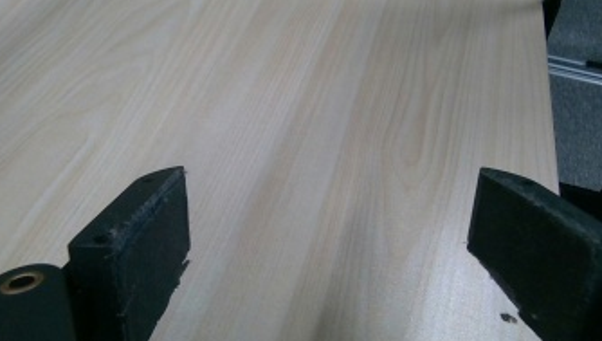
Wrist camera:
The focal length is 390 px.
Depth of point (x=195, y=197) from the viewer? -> Depth: 17.8 cm.
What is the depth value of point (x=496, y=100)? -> It's 21.9 cm away.
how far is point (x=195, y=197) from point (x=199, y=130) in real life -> roughly 4.0 cm
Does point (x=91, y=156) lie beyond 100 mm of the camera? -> yes
